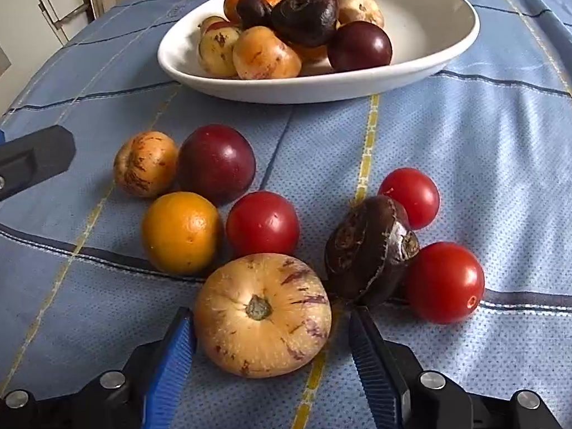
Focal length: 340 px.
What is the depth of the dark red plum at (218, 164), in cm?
16.6
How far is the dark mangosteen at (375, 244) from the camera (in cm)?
11.9
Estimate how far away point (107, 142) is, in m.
0.240
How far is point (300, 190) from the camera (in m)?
0.169
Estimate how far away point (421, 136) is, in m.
0.172
